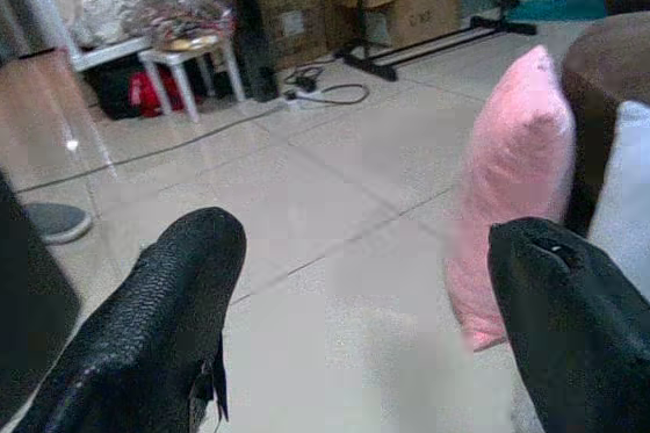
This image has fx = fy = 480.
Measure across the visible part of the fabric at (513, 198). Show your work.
Real span ≈ 14.2 cm
Opposite edges: (462, 189), (565, 209)
Span in the image = sqrt((565 - 462)^2 + (209 - 189)^2) = 105 px
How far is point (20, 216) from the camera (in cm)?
84.1
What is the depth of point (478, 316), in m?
0.682
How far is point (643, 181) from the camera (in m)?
0.389
